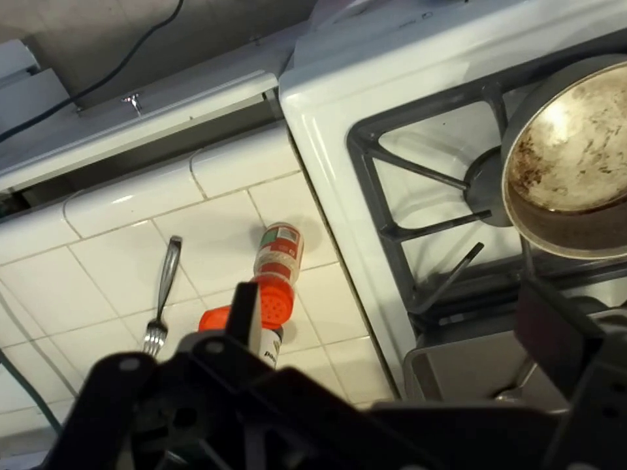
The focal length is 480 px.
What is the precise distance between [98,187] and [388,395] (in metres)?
0.427

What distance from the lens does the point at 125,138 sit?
516 mm

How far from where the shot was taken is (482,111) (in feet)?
1.452

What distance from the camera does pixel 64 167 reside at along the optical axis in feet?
1.793

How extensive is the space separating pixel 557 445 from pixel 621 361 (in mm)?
46

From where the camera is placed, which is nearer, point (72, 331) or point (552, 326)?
point (552, 326)

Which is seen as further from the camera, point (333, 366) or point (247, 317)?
point (333, 366)

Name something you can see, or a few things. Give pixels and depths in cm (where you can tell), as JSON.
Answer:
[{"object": "lid", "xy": [215, 319]}, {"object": "shaker", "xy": [279, 253], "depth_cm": 44.3}, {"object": "fork", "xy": [167, 274], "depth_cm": 53.2}]

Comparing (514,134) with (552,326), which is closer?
(552,326)

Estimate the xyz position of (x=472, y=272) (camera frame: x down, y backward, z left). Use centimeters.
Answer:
(4.2, -53.8, -17.7)

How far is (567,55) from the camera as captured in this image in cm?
38.8

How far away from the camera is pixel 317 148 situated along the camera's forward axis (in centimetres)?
44.7

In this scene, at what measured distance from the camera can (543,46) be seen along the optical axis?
0.388 m

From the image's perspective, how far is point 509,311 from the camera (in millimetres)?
508

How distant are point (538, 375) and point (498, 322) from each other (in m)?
0.105

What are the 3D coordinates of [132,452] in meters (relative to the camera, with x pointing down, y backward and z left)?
(0.040, -0.086, 0.033)

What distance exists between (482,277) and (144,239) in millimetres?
368

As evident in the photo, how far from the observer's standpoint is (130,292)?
0.558 meters
